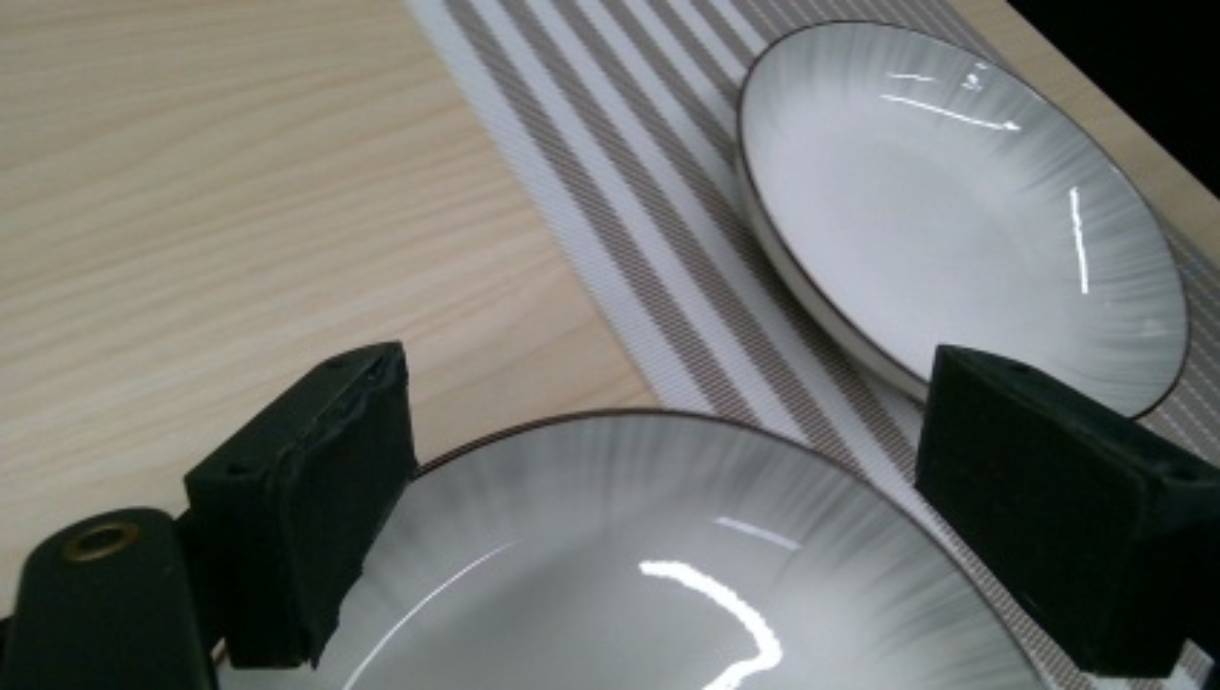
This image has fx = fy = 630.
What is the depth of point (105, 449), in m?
0.147
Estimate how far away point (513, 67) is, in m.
0.241
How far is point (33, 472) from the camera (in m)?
0.141
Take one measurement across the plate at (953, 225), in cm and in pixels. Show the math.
True size ≈ 17.9 cm
Opposite edges: (754, 64), (1159, 401)
Apparent size = sqrt((1159 - 754)^2 + (401 - 64)^2) = 527 px
